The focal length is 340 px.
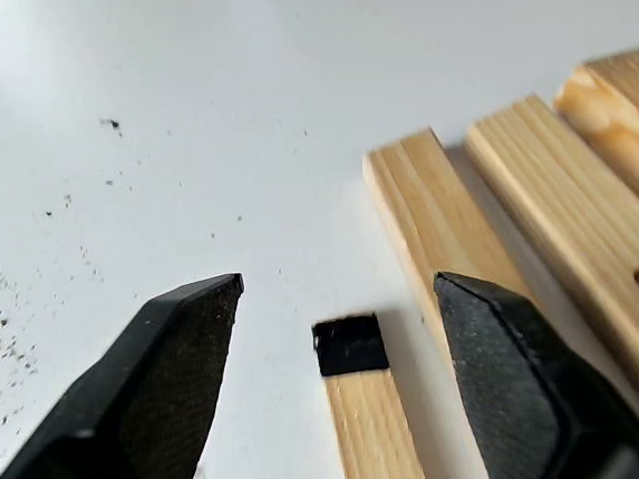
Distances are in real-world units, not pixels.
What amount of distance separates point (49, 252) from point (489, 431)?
0.22 metres

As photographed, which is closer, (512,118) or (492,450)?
(492,450)

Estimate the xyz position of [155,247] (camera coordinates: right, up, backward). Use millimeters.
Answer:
(-86, -5, -181)

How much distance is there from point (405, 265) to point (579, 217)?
7.3 cm

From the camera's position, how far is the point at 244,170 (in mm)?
202

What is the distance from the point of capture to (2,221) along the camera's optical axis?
20.8 cm

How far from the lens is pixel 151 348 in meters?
0.06

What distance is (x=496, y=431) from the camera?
0.06 m

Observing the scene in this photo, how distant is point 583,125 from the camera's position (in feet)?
0.58

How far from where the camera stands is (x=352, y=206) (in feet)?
0.58

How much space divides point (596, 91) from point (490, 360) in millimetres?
175

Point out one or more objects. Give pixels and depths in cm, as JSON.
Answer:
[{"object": "short wooden crossbar", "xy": [377, 440], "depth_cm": 11.4}]

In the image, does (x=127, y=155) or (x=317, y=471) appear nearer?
(x=317, y=471)

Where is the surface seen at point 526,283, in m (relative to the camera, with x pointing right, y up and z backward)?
(0.082, -0.017, -0.131)

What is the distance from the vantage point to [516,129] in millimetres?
169

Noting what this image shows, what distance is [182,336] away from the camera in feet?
0.22

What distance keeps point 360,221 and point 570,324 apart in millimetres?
99

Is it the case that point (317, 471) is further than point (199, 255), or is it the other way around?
point (199, 255)
